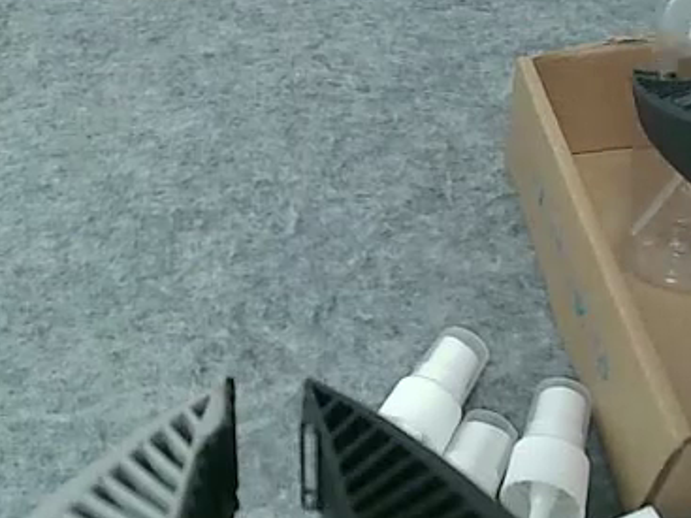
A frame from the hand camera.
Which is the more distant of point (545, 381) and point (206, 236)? Point (206, 236).
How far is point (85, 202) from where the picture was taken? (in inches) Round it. About 15 in.
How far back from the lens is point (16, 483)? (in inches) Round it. About 12 in.
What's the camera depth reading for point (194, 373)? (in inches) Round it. About 13 in.
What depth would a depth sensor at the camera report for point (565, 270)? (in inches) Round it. About 12 in.
